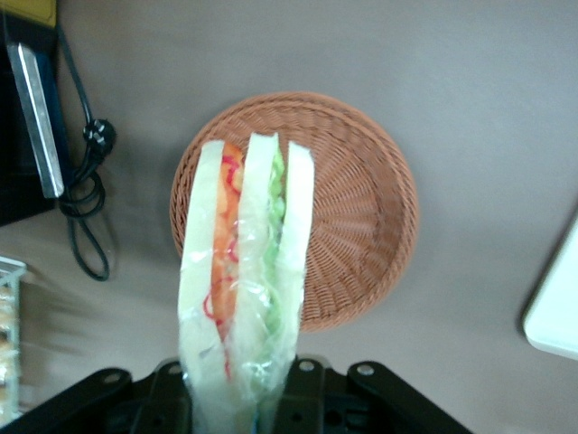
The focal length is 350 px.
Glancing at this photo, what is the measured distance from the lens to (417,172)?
439 mm

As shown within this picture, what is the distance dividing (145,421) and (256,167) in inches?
3.36

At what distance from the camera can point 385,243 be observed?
437 millimetres

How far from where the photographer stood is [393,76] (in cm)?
41.0

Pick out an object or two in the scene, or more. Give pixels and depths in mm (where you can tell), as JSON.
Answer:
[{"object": "black cable", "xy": [87, 203]}, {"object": "sandwich", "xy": [244, 280], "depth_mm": 113}]

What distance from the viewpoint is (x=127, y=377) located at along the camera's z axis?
114 millimetres

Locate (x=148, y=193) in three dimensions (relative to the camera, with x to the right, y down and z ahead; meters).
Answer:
(-0.196, -0.038, 0.478)

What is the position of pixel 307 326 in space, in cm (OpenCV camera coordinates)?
(2.1, 13.7, 45.6)

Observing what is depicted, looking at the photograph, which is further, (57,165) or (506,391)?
(506,391)

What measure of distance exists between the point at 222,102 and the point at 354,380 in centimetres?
39.8

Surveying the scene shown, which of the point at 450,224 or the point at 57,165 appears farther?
the point at 450,224

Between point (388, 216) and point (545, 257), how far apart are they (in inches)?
8.73

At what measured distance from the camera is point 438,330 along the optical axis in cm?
50.0

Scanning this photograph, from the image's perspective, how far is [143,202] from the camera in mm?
483

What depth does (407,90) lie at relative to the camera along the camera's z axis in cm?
41.3

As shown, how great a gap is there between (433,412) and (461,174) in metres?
0.399

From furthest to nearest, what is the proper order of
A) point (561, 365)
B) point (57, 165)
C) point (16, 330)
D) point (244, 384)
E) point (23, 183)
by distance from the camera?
1. point (16, 330)
2. point (561, 365)
3. point (23, 183)
4. point (57, 165)
5. point (244, 384)

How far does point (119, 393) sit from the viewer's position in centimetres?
10.4
